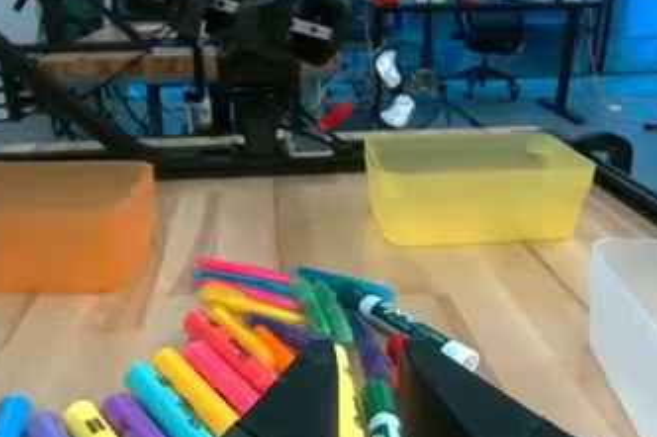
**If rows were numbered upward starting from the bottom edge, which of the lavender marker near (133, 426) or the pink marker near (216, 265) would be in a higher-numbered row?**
the pink marker

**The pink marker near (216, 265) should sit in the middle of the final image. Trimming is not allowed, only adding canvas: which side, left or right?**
left

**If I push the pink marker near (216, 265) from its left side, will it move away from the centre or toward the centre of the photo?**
toward the centre

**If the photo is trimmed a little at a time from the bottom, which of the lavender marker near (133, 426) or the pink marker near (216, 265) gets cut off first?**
the lavender marker

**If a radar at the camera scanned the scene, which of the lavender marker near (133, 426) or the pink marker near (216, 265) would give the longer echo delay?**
the pink marker

